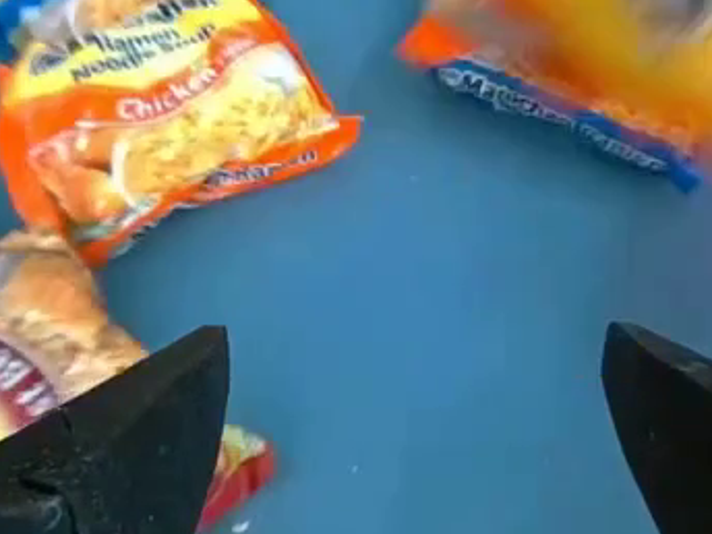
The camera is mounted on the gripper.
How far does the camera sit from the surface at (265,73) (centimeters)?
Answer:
28.7
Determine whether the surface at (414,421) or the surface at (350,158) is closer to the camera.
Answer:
surface at (414,421)
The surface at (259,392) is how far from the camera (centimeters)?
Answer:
25.9
